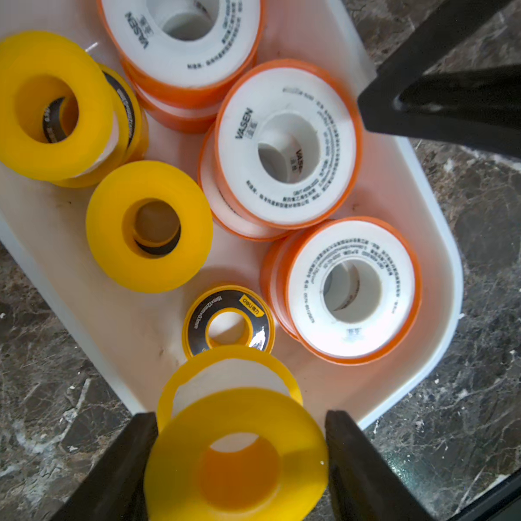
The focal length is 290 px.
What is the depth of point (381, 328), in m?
0.151
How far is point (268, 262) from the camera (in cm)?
17.5
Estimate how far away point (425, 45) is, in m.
0.095
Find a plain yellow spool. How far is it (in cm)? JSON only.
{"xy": [144, 181], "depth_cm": 13.6}
